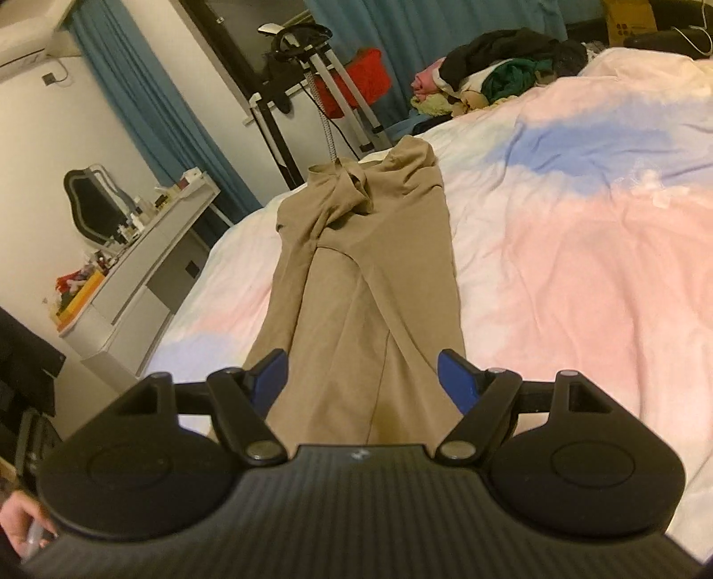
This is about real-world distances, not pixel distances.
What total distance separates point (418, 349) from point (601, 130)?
1.361ft

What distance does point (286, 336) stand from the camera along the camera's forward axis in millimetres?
375

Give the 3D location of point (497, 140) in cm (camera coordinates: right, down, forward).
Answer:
(21.9, -22.7, 47.4)

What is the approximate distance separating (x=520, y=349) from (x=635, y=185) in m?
0.243

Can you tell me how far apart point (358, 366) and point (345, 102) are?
106.0 centimetres

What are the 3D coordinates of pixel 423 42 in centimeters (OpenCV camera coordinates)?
(29.0, -115.0, 128.1)

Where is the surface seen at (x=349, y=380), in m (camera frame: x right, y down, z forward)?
(-0.012, 0.088, 0.275)

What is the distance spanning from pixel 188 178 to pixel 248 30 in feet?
3.213

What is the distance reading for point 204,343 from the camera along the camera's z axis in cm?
48.0

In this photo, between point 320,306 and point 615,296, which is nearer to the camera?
point 615,296

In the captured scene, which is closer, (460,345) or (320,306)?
(460,345)

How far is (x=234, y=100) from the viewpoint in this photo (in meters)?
1.637

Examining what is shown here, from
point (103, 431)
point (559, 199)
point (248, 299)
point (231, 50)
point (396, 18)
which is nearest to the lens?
point (103, 431)

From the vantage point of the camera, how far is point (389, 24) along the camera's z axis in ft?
4.079

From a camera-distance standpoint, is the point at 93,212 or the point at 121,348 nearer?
the point at 121,348

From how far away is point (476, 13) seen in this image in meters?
1.127

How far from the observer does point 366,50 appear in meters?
1.073

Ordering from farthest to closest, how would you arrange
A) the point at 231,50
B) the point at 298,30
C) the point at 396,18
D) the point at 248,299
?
1. the point at 231,50
2. the point at 396,18
3. the point at 298,30
4. the point at 248,299

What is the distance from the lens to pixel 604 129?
1.141ft

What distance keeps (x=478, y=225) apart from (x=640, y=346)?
0.746 feet

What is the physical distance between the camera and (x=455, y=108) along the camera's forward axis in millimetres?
1164

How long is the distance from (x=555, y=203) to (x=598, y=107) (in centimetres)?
27.0

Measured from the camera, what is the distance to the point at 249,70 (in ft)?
5.308
